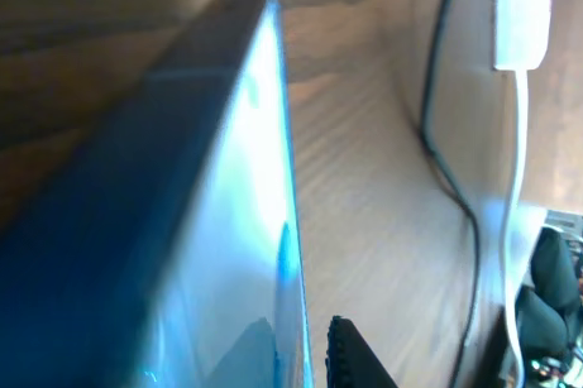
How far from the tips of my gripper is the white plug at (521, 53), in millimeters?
Approximately 286 mm.
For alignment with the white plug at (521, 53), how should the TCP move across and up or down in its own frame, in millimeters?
Right by 159 mm and up by 35 mm.
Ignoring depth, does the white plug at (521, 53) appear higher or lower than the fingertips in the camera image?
Higher.
